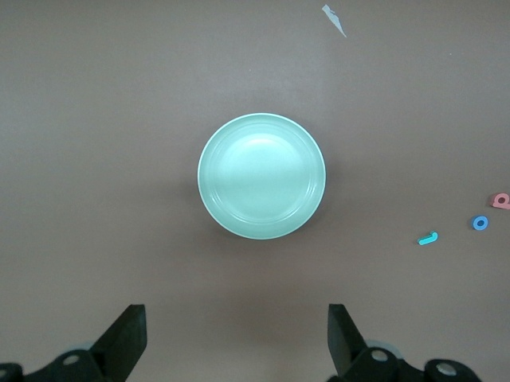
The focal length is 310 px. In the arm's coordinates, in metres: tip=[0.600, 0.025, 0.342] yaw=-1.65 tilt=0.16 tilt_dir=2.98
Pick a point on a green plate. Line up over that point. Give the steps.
Green plate: at (263, 169)
Spot straight below the gripper: (253, 181)
Error right in the picture ≈ 0.015 m
Error up in the picture ≈ 0.020 m
Picture right, in the arm's axes = (cos(yaw), sin(yaw)) = (cos(-1.65), sin(-1.65)) = (-0.079, -0.997)
Picture up, in the arm's axes = (-sin(yaw), cos(yaw)) = (0.997, -0.079)
Move = error right * picture right + error up * picture up = 0.015 * (-0.079, -0.997) + 0.020 * (0.997, -0.079) = (0.019, -0.017) m
New position = tip + move = (0.600, 0.025) + (0.019, -0.017) = (0.619, 0.008) m
Length of the move = sqrt(0.019^2 + (-0.017)^2) = 0.025 m
Lined up before the move (within 0.02 m)? 0.025 >= 0.02, so no
